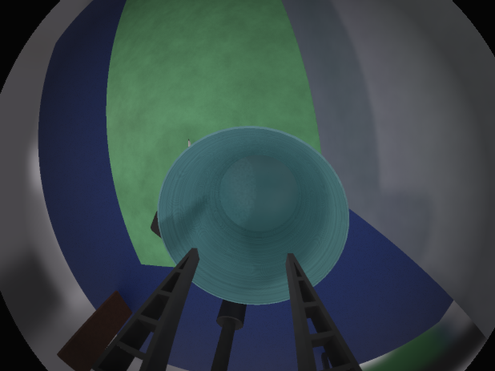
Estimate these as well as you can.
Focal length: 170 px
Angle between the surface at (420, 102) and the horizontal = 90 degrees
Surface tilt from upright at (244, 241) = 9 degrees
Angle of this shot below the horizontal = 77 degrees
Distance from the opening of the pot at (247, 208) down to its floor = 17.9cm
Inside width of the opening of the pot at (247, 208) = 21.3cm
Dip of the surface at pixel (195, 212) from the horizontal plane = 82 degrees
